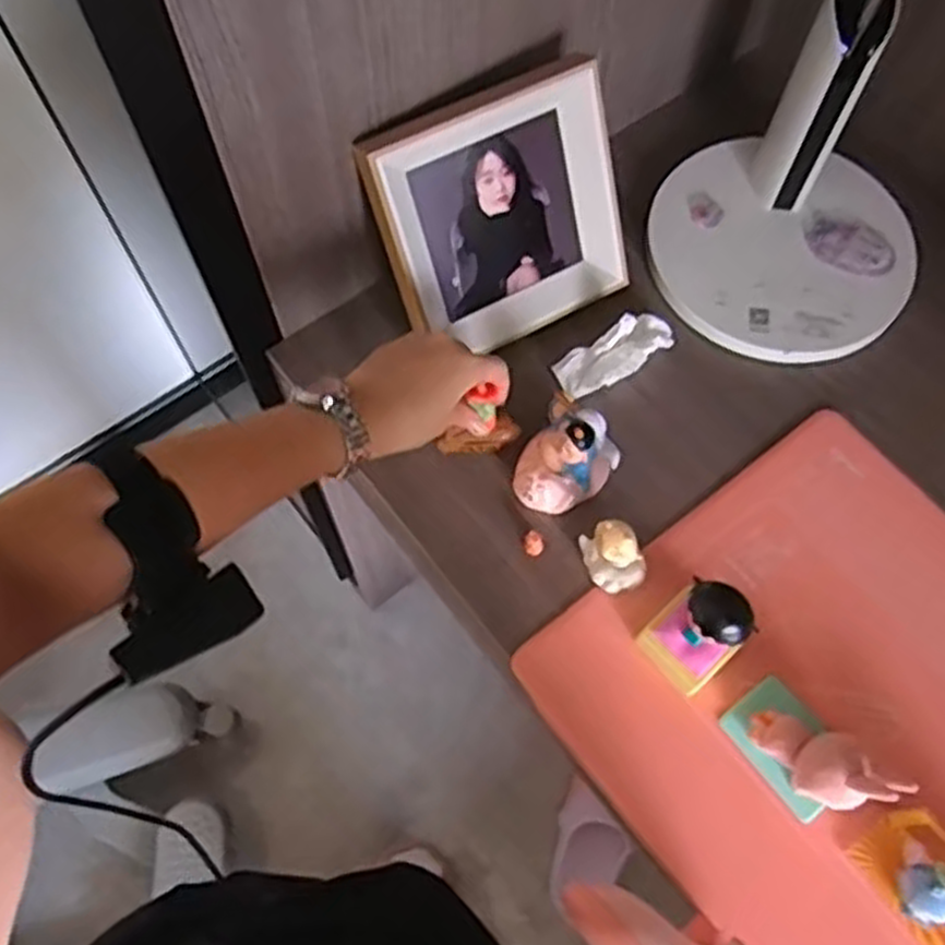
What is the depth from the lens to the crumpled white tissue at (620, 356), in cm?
67.2
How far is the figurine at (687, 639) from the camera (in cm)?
56.0
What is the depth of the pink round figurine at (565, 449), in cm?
61.8
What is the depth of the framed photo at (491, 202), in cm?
64.5
